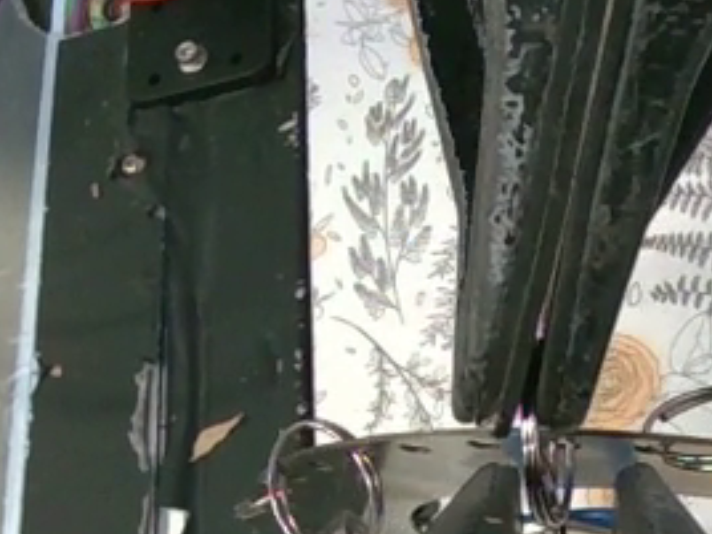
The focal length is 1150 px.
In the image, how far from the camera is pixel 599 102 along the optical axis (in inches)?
4.66

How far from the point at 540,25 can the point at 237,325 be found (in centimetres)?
36.9

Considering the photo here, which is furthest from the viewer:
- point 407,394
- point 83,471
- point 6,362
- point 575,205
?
point 6,362

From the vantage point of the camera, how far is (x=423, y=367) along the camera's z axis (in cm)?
43.8

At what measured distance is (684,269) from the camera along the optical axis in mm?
413

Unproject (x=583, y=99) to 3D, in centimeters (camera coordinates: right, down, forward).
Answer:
(2.4, -1.7, 11.9)

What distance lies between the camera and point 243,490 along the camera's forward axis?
44.6cm

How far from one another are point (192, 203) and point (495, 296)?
15.66 inches

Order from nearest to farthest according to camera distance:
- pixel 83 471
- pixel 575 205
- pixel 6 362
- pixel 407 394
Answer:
1. pixel 575 205
2. pixel 407 394
3. pixel 83 471
4. pixel 6 362

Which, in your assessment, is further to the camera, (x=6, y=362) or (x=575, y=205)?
(x=6, y=362)

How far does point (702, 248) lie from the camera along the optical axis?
41.3 centimetres

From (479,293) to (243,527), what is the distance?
0.332 meters

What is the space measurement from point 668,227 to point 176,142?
0.734ft

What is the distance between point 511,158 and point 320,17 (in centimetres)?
42.3

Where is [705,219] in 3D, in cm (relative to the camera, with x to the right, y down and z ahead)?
(13.0, -1.8, 41.8)

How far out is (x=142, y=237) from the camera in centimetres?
51.2

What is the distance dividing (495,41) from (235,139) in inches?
15.93

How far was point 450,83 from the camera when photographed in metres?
0.157

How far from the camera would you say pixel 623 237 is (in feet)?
0.395

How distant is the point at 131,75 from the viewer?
549mm

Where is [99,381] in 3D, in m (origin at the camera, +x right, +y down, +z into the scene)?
(-0.101, 0.047, 0.490)

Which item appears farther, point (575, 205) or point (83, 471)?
point (83, 471)
